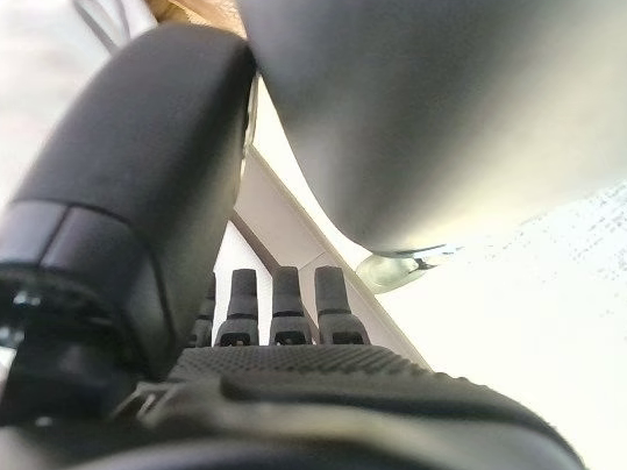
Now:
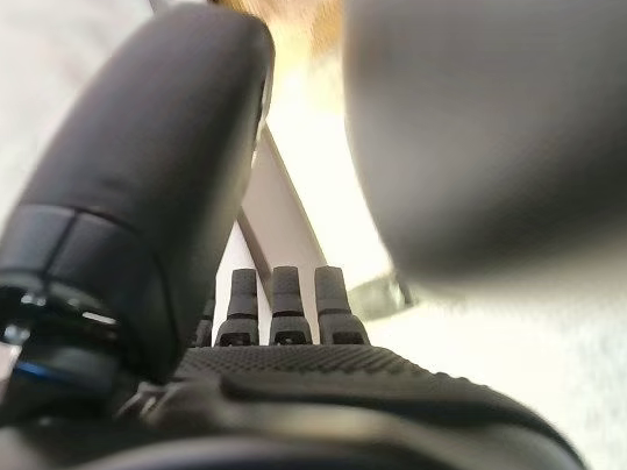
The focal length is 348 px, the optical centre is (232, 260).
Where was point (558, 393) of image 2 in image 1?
[587, 324]
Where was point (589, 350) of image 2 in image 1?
[605, 277]
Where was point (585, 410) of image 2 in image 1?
[615, 334]
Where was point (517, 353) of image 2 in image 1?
[538, 295]
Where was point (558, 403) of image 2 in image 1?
[589, 333]
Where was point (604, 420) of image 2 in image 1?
out of view
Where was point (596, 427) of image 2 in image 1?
out of view
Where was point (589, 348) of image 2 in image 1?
[605, 275]
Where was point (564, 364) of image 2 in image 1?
[585, 295]
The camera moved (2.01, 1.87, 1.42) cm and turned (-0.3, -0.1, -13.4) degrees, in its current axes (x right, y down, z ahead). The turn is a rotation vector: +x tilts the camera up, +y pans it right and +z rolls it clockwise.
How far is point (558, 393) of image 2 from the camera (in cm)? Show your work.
Match in image 1: (587, 324)
Lens distortion: small
Without the rotation = (587, 324) rotated by (0.3, 0.1, 13.4) degrees = (563, 403)
Parallax in y = 403 - 393 = 10 px
Pixels from centre = 403 - 260 = 143 px
Depth = (focal length * move down - pixels from centre * move ahead) / parallax = (348 * 1.87 - 143 * 1.42) / 10 = (650.76 - 203.06) / 10 = 447.7 / 10 = 44.8 cm
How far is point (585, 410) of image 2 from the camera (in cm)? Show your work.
Match in image 1: (615, 334)
Lens distortion: small
Without the rotation = (615, 334) rotated by (0.3, 0.1, 13.4) degrees = (588, 419)
Parallax in y = 419 - 410 = 9 px, too small to triangulate
Estimated depth ~ 44.4 cm
